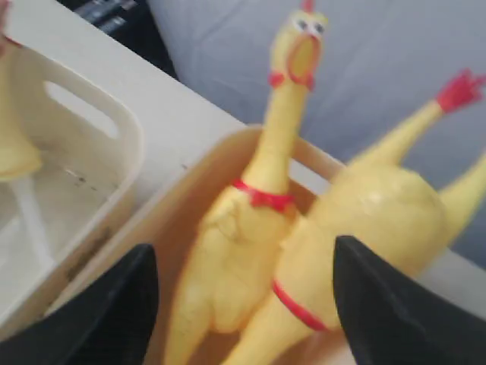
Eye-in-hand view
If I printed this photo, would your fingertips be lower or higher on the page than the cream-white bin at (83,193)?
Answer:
Lower.
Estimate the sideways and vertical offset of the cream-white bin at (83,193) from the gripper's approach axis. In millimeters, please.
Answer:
163 to the left and 89 down
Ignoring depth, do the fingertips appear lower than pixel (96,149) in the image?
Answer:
Yes.
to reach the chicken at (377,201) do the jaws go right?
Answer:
Yes.
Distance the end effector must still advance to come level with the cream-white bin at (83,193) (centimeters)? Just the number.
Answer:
25.9
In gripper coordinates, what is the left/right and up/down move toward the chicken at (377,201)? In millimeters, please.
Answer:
85 to the right and 30 down
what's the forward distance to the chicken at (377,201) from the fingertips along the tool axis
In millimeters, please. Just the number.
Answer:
113
